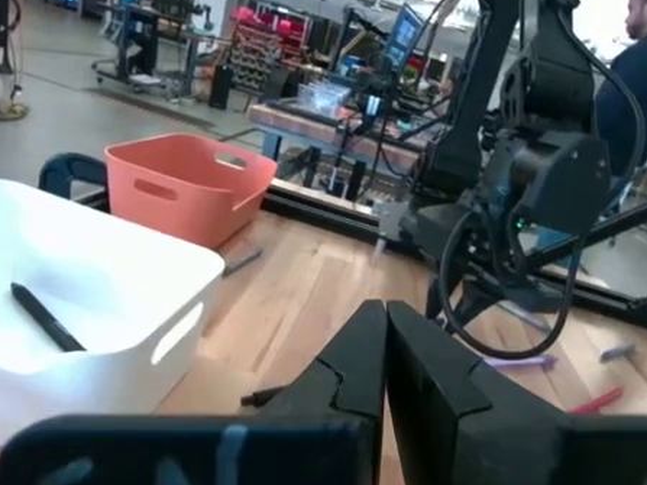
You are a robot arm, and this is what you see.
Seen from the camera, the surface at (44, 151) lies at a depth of 3083 millimeters.
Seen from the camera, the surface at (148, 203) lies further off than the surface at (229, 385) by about 150 millimeters.
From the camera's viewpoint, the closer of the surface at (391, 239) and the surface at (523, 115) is the surface at (523, 115).
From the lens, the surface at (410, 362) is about 78 millimeters away.
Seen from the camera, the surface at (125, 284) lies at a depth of 365 millimeters.
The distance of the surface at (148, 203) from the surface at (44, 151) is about 3100 millimeters.
